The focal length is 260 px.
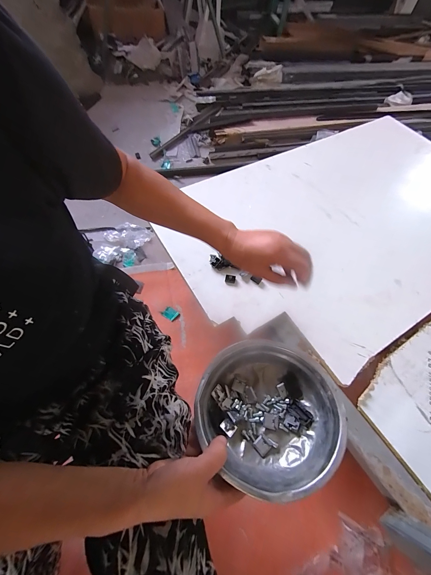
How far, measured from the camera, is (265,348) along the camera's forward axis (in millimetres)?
383

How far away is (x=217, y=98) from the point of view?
1560 millimetres

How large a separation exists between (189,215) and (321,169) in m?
0.77

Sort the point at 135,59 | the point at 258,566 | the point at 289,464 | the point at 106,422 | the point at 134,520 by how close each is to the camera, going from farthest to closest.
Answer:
the point at 135,59 > the point at 258,566 > the point at 106,422 > the point at 289,464 > the point at 134,520

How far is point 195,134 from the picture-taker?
4.673 feet

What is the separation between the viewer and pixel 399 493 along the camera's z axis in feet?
1.64

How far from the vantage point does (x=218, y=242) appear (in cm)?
39.0

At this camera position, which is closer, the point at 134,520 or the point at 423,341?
the point at 134,520

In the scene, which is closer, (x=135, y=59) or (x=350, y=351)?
(x=350, y=351)

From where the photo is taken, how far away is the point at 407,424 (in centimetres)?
54.5

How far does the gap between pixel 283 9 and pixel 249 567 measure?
10.287 ft

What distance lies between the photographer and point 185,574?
27.1cm

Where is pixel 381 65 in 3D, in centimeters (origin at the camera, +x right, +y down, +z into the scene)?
(125.8, -167.9, 190.5)

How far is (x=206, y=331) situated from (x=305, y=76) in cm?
192.9

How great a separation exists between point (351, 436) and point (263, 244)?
0.47 metres

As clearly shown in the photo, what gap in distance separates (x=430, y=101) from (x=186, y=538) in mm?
2440

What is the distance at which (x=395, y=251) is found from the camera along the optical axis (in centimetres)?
75.5

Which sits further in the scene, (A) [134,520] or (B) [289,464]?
(B) [289,464]

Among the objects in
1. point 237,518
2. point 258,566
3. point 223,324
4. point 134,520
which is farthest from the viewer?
point 223,324

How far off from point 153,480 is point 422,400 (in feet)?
2.00

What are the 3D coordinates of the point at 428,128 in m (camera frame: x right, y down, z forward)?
(1.207, -0.904, 1.431)

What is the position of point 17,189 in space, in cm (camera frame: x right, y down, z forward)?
(-19.4, -9.6, 25.2)

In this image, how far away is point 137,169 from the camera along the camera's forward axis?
385 millimetres
